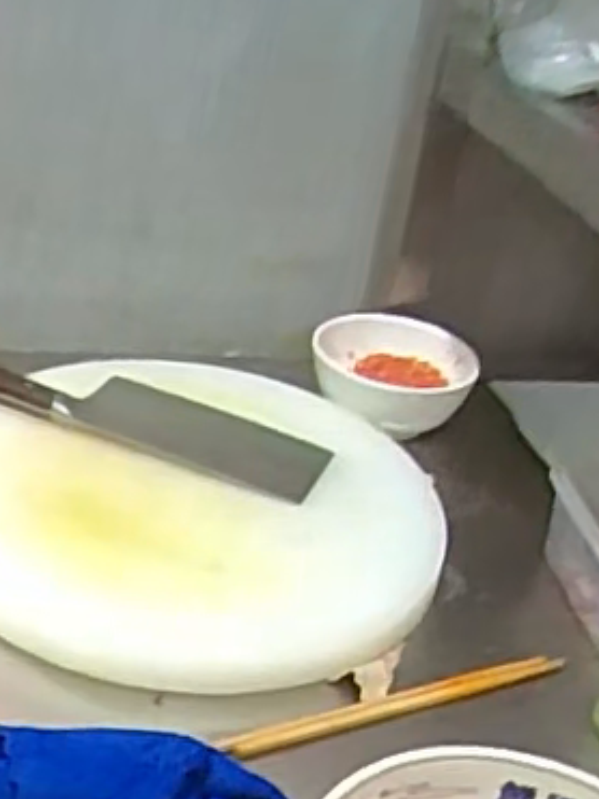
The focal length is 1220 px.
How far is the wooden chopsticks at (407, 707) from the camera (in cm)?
72.8
